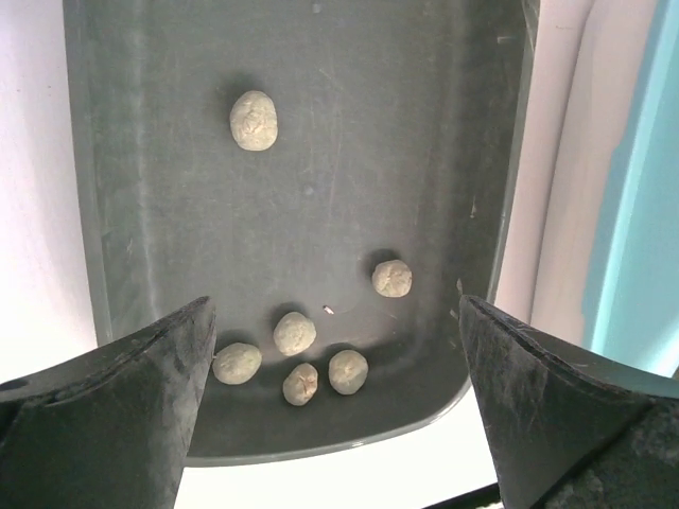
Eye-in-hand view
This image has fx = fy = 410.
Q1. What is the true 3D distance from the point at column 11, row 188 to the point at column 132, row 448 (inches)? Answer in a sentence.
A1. The 3D distance between the point at column 11, row 188 and the point at column 132, row 448 comes to 9 in.

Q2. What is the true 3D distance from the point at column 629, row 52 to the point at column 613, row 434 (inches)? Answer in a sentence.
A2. The 3D distance between the point at column 629, row 52 and the point at column 613, row 434 comes to 12 in.

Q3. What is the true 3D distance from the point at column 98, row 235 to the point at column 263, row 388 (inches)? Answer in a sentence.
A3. The 3D distance between the point at column 98, row 235 and the point at column 263, row 388 comes to 7 in.

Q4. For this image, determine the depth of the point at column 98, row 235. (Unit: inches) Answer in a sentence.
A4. The camera is separated from the point at column 98, row 235 by 8 in.

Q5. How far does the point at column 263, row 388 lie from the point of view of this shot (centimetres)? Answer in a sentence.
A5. Along the camera's viewing axis, the point at column 263, row 388 is 32 cm out.

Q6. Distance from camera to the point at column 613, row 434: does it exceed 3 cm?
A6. Yep.

